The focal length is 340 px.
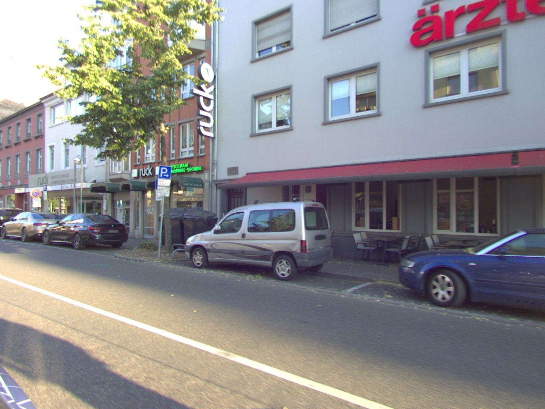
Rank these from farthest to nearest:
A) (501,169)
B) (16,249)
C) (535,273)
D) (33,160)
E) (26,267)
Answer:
(33,160)
(16,249)
(26,267)
(501,169)
(535,273)

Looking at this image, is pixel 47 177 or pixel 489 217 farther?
pixel 47 177

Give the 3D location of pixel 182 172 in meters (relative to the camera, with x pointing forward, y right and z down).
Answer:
(16.21, -4.31, -1.49)

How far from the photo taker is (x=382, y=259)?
10832mm

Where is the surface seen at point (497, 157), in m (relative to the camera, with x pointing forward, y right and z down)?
(8.69, 5.67, -1.15)

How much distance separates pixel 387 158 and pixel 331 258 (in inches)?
170

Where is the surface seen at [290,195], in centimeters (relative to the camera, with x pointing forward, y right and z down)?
(1314, 70, -34)

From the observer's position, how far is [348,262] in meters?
10.5

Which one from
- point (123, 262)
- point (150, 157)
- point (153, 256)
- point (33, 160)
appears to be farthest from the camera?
point (33, 160)

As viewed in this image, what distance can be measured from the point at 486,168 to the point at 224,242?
629 cm

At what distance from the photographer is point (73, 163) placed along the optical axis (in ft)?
76.7

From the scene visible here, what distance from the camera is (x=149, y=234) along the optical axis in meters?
18.8

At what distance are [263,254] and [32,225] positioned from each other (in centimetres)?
1403

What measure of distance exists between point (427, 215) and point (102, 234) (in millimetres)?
11588

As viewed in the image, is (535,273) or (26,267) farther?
(26,267)

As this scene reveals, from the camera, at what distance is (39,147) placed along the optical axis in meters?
26.7

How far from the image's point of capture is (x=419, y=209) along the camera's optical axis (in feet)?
33.7

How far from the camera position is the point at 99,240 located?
42.4 ft

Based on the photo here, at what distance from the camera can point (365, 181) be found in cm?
931

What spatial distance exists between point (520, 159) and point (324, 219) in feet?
17.7

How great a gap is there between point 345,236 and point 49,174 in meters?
21.1

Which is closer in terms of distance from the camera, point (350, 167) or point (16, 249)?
point (350, 167)

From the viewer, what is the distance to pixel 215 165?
1513 centimetres
